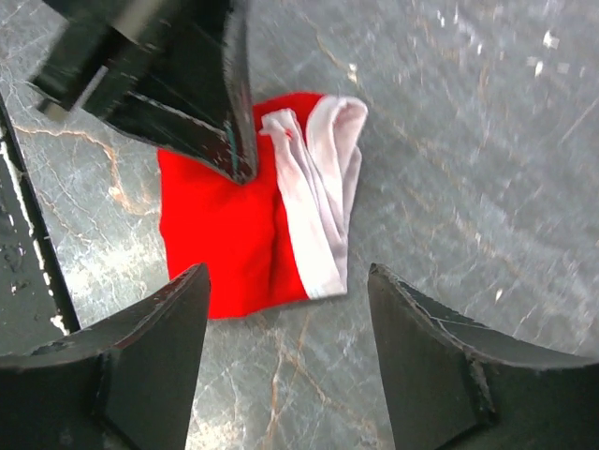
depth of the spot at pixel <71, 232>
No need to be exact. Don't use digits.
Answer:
twenty-three centimetres
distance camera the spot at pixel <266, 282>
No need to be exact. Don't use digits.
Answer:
twenty-one centimetres
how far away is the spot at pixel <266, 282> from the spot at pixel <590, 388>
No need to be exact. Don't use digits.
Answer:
seventeen centimetres
